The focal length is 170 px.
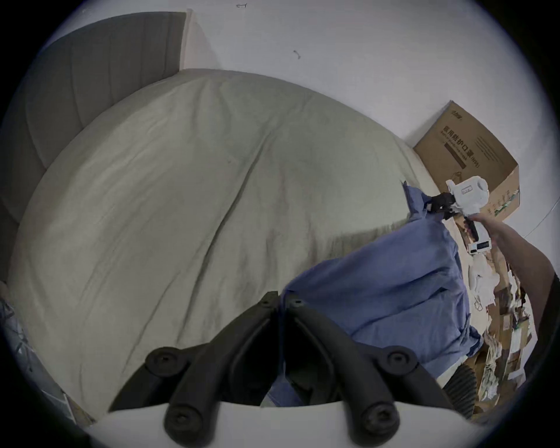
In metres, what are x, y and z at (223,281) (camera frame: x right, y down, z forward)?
(-0.056, 0.055, 0.152)

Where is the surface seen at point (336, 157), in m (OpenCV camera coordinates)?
(0.121, -0.146, 0.328)

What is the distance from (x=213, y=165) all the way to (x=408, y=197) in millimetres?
464

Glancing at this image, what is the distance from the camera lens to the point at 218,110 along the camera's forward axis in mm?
307

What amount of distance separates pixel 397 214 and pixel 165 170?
433 millimetres

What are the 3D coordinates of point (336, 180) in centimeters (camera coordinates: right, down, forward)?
(10.3, -8.2, 28.4)

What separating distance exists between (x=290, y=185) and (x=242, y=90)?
0.435 metres

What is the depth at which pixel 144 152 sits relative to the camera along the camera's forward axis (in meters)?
0.196

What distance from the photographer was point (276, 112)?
37.2 cm

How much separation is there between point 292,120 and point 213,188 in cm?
29.7

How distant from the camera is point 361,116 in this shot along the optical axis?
669 mm

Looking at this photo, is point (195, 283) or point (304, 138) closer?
point (195, 283)

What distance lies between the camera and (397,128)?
2.452 feet

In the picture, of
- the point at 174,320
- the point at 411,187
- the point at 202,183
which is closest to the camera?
the point at 174,320

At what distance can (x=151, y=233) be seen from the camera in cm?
14.8

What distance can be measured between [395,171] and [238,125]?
469 mm

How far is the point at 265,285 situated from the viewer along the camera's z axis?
0.529ft

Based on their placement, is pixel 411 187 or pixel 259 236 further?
pixel 411 187

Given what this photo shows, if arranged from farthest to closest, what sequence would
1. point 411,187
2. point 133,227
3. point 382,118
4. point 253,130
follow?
1. point 382,118
2. point 411,187
3. point 253,130
4. point 133,227

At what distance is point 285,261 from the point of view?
181 mm

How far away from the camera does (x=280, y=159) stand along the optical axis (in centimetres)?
26.7

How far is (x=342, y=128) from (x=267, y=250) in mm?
480

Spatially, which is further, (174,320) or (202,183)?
(202,183)
